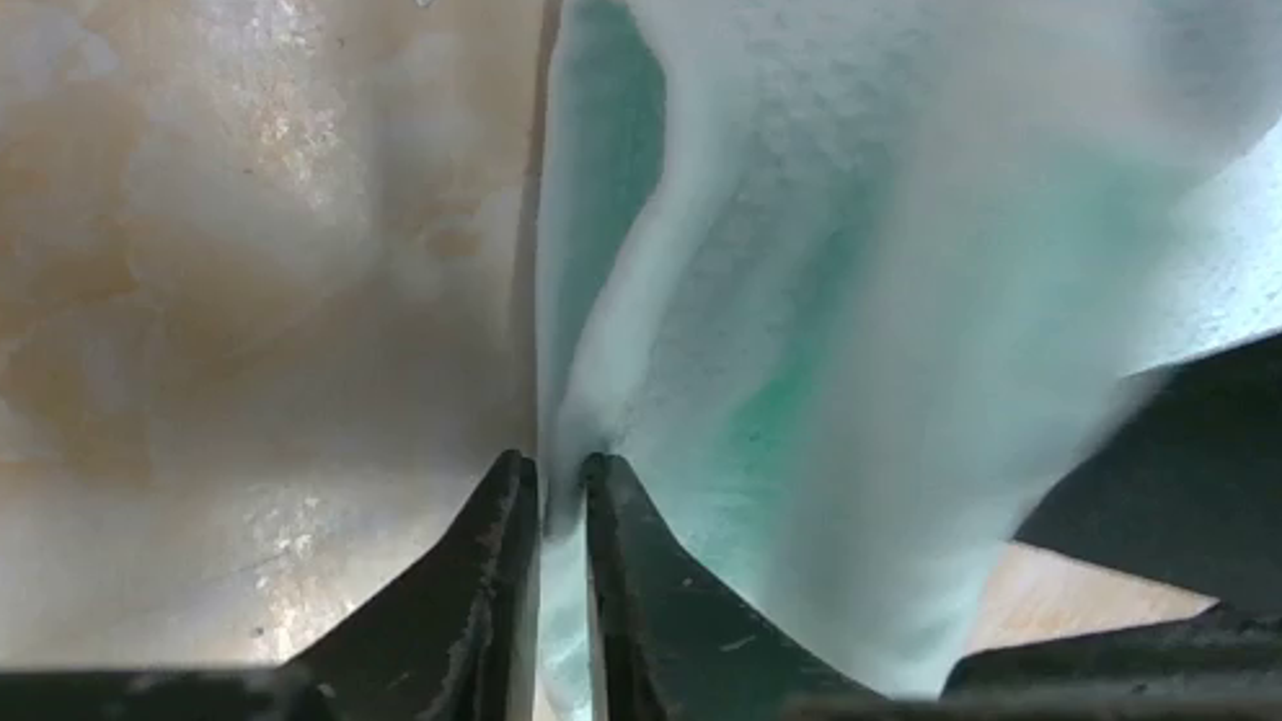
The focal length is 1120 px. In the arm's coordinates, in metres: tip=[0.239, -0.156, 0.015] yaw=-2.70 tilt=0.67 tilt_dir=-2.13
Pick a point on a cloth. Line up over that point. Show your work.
Cloth: pixel (957, 177)
Going straight down, the gripper lands at: (527, 452)
Gap right in the image: about 0.071 m
Gap up in the image: about 0.028 m
Image right, in the arm's axes = (cos(yaw), sin(yaw)) = (cos(-2.70), sin(-2.70)) = (-0.904, -0.427)
Image up, in the arm's axes = (-sin(yaw), cos(yaw)) = (0.427, -0.904)
Move = gap right * image right + gap up * image up = 0.071 * (-0.904, -0.427) + 0.028 * (0.427, -0.904) = (-0.052, -0.056) m
Goal = tip + move = (0.239, -0.156) + (-0.052, -0.056) = (0.187, -0.212) m
Distance to move = sqrt((-0.052)^2 + (-0.056)^2) = 0.076 m
Lined up already (within 0.02 m)? 0.076 >= 0.02, so no
